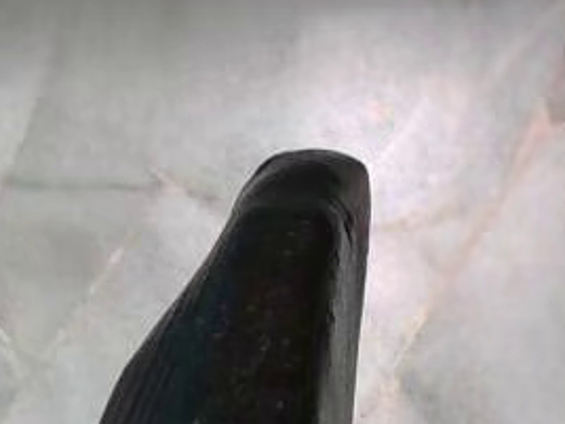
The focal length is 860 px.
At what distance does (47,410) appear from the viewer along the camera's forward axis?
2.615ft

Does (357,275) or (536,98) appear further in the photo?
(536,98)

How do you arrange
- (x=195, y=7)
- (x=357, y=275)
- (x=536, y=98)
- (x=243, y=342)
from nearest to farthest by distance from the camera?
(x=243, y=342), (x=357, y=275), (x=536, y=98), (x=195, y=7)

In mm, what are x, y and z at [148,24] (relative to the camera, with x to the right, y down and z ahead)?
(-108, -155, 727)

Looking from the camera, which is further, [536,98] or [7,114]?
[7,114]

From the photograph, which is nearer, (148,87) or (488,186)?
(488,186)

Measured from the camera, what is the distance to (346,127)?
67.2cm

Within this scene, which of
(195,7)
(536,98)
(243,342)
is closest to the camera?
(243,342)

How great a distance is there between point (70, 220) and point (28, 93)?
11.5cm

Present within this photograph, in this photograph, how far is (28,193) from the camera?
2.567 ft

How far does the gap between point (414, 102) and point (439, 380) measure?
0.708 feet

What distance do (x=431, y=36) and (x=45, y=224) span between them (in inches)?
14.46

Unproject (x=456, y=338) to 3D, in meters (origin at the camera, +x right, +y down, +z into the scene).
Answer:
(0.134, 0.097, 0.659)

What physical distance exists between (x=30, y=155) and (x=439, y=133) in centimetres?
35.6

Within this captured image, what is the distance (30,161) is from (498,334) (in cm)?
42.1

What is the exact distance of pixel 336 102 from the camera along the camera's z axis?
26.52 inches

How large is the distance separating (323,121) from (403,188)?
0.083m

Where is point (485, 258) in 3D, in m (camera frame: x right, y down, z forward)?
(0.155, 0.036, 0.645)

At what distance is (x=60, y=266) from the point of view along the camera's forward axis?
2.551 feet

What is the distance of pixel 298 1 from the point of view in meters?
0.677

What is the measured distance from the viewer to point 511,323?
0.643 m

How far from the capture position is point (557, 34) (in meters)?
0.611

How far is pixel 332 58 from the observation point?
2.203ft
